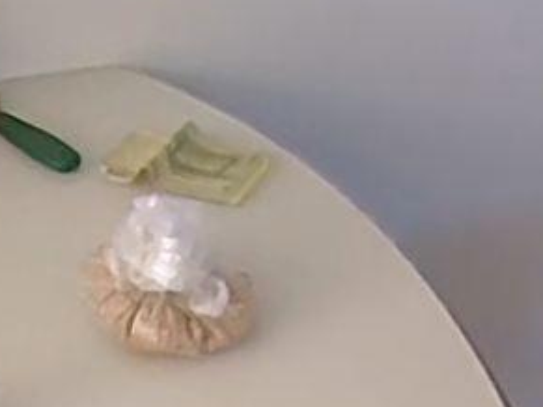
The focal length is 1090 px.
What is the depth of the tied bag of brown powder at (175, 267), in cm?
61.6
